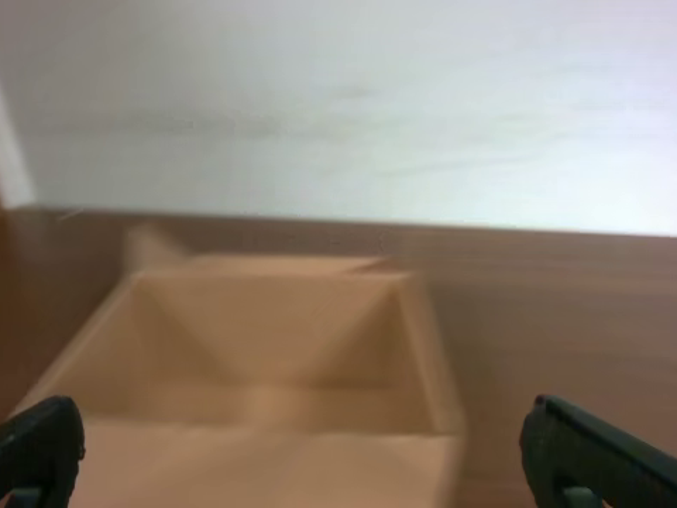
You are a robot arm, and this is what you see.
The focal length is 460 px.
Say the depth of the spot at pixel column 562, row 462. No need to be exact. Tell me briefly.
About 8 cm from the camera.
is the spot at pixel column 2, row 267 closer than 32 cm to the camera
no
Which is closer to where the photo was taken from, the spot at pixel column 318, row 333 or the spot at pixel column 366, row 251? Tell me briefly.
Should be the spot at pixel column 318, row 333.
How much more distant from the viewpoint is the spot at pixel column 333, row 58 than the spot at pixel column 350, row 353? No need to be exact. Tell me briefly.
21 cm.
